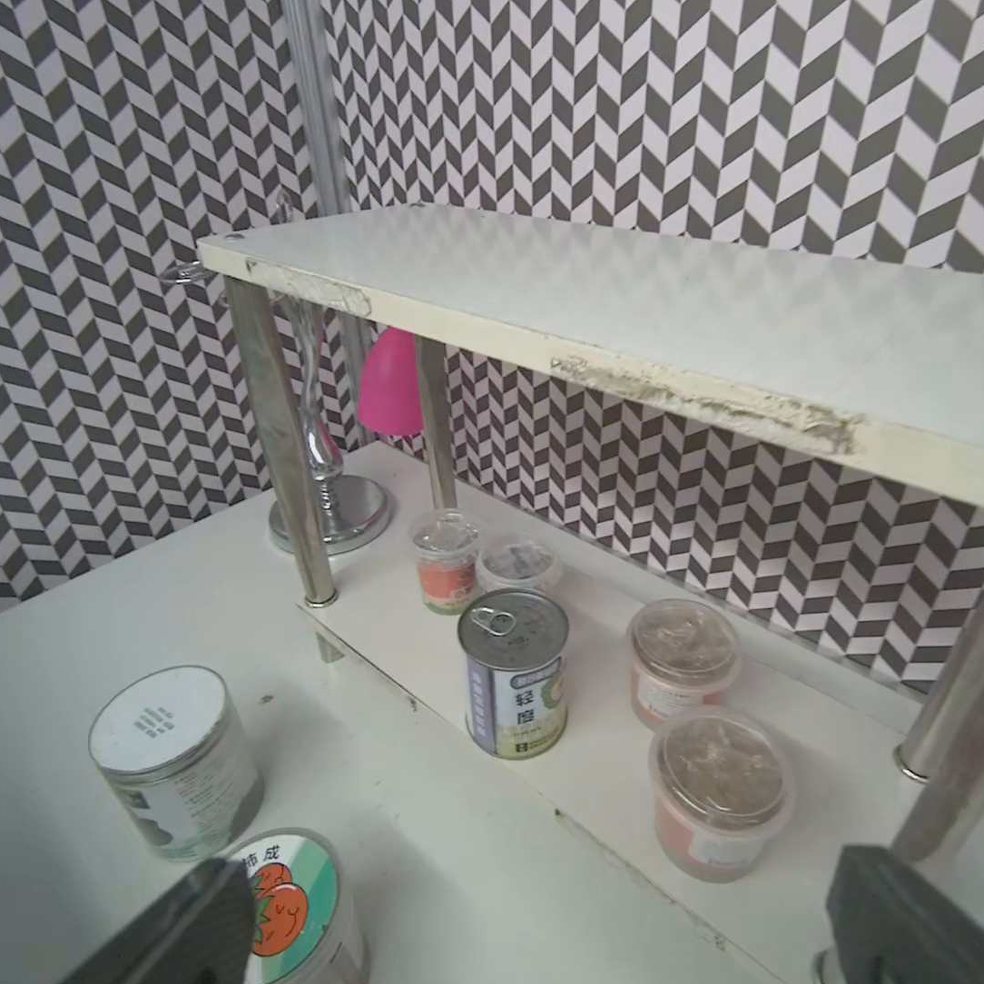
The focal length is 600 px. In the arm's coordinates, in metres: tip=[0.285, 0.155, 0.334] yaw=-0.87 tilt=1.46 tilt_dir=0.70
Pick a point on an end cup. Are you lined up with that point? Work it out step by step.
End cup: pixel (719, 794)
Going straight down, the gripper lands: below the image
Error right in the image ≈ 0.109 m
Error up in the image ≈ 0.150 m
Image right, in the arm's axes = (cos(yaw), sin(yaw)) = (cos(-0.87), sin(-0.87)) = (0.645, -0.764)
Image up, in the arm's axes = (-sin(yaw), cos(yaw)) = (0.764, 0.645)
Move = error right · image right + error up · image up = 0.109 · (0.645, -0.764) + 0.150 · (0.764, 0.645) = (0.185, 0.013) m
Target = tip + move = (0.285, 0.155) + (0.185, 0.013) = (0.470, 0.168) m
Length of the move = √(0.185² + 0.013²) = 0.185 m
Lined up (within 0.02 m)? 0.185 ≥ 0.02, so no
